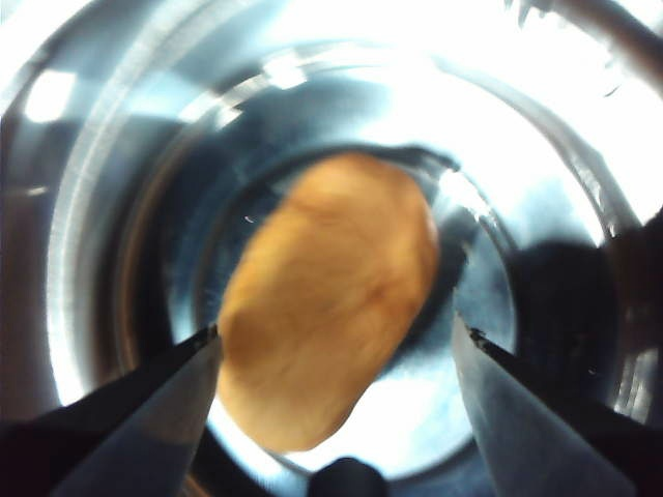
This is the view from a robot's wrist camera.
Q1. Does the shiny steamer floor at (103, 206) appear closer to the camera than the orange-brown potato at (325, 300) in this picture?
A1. no

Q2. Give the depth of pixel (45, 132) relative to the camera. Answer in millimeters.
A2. around 152 mm

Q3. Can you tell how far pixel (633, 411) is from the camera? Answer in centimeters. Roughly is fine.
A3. around 12 cm

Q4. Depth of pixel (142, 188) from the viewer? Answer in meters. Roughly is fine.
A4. around 0.18 m

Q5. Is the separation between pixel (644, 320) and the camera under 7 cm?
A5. no

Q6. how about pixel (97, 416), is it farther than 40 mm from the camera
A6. yes

